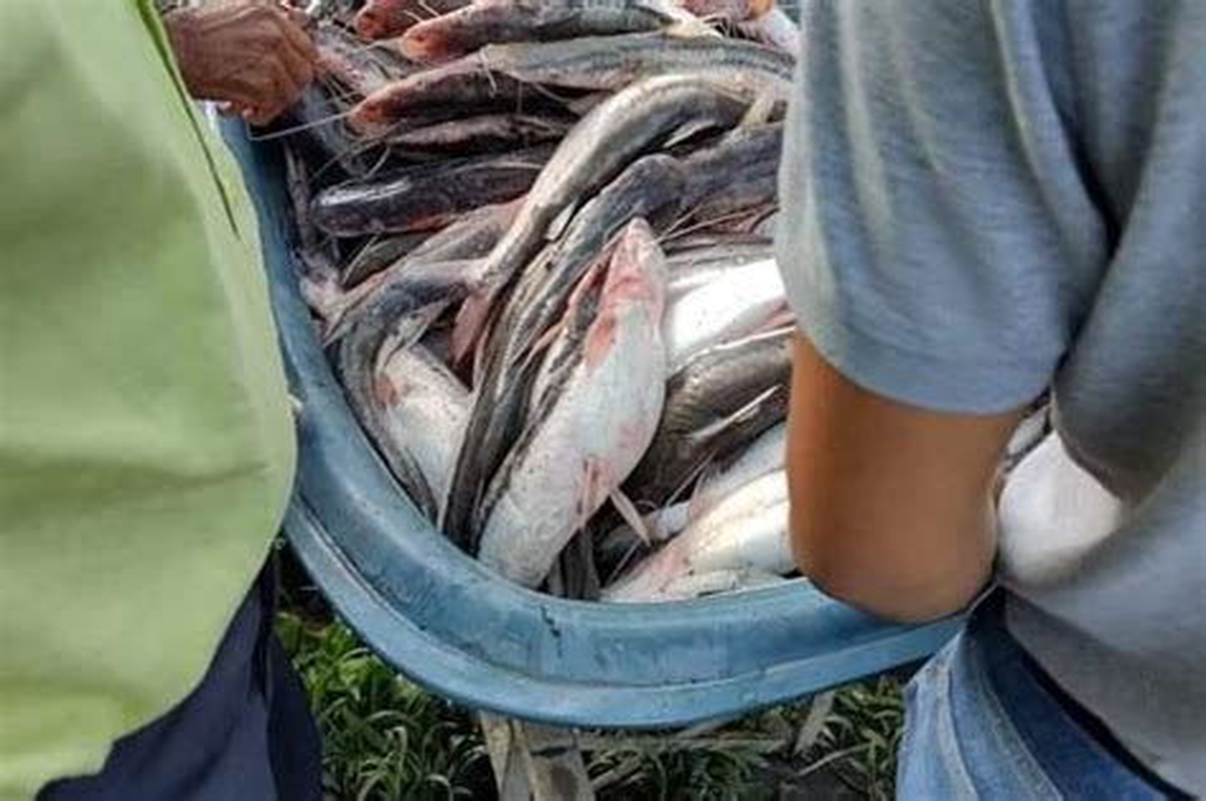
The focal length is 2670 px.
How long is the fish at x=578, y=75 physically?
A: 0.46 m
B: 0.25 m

A

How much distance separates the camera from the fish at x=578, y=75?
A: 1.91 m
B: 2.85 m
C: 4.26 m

B

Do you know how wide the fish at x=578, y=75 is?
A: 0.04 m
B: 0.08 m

B

